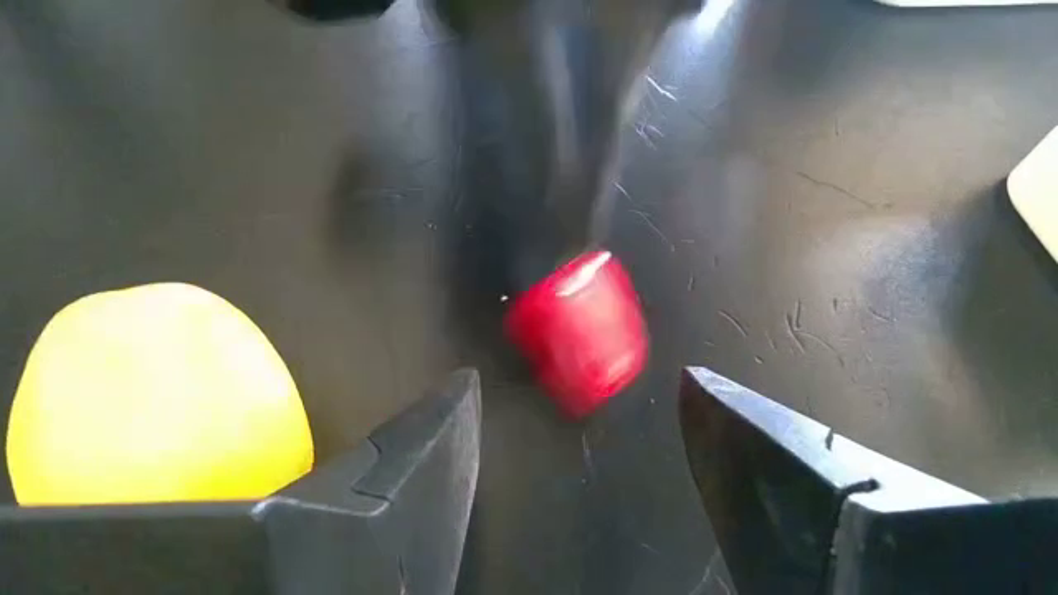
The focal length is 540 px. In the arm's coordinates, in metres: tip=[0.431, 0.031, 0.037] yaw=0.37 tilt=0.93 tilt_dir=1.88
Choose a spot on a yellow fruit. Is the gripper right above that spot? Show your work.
Yellow fruit: pixel (159, 418)
Going straight down, the gripper lands at: (564, 448)
Offset right in the picture ≈ -0.078 m
Offset up in the picture ≈ -0.010 m, after correcting for the viewing angle (in raw pixels, the point is above the landing spot)
Picture right, in the arm's axes = (cos(yaw), sin(yaw)) = (cos(0.37), sin(0.37)) = (0.932, 0.362)
Picture up, in the arm's axes = (-sin(yaw), cos(yaw)) = (-0.362, 0.932)
Move = offset right × picture right + offset up × picture up = -0.078 × (0.932, 0.362) + (-0.010) × (-0.362, 0.932) = (-0.069, -0.038) m
Target = tip + move = (0.431, 0.031) + (-0.069, -0.038) = (0.362, -0.007) m
Length of the move = √((-0.069)² + (-0.038)²) = 0.079 m
Lined up (within 0.02 m)? 0.079 ≥ 0.02, so no
